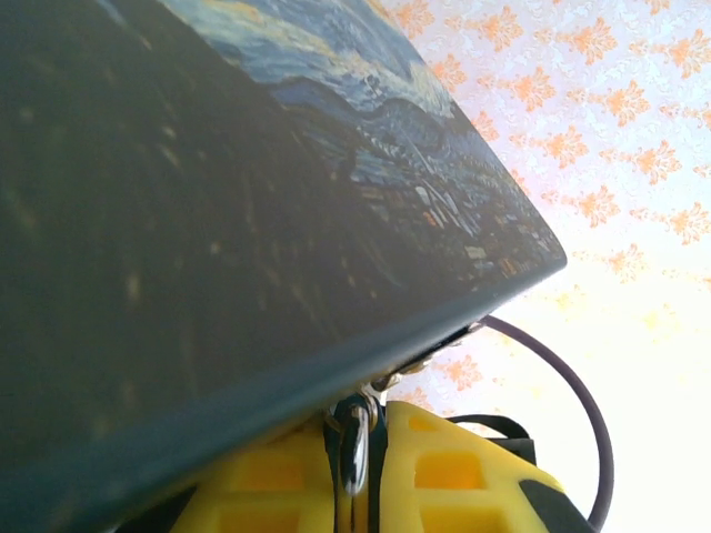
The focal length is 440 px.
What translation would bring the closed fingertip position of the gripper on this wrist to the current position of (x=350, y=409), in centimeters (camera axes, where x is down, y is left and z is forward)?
(-1.2, 0.1, -2.4)

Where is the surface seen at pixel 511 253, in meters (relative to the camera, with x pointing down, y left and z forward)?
(-0.003, -0.040, 0.107)

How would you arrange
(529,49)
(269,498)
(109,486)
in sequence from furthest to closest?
1. (529,49)
2. (269,498)
3. (109,486)

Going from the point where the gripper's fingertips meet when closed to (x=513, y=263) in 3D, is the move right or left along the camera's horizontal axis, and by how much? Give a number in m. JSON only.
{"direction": "right", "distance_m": 0.038}

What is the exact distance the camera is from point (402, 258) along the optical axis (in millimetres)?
75

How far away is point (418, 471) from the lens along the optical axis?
0.068 m

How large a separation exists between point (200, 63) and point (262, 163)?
0.058 ft

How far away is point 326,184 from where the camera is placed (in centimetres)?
7.1

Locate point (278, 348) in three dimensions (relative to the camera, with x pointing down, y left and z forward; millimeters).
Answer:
(9, 8, 51)

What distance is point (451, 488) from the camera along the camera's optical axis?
66mm

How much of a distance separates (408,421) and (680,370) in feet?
2.336

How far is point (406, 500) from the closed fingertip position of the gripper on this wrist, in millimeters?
36

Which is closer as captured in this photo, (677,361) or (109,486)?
(109,486)

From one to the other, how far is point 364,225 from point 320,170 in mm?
12

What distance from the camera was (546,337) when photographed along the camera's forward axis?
0.643 meters

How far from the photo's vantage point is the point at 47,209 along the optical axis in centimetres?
4.3

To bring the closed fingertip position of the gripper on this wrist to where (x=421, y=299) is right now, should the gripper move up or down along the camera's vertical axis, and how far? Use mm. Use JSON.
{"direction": "up", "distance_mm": 29}

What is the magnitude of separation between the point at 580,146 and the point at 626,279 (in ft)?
0.652

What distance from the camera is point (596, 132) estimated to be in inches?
23.53

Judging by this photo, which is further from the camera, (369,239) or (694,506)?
(694,506)

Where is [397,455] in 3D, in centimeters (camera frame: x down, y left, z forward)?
(3.0, -0.8, 6.9)

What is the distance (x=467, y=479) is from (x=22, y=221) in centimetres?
6.5

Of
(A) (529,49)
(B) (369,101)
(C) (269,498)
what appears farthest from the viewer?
(A) (529,49)

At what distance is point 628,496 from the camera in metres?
0.652

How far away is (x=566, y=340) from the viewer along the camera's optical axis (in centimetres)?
63.8

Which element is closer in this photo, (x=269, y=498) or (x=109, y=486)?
(x=109, y=486)

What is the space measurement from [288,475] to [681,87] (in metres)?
0.728
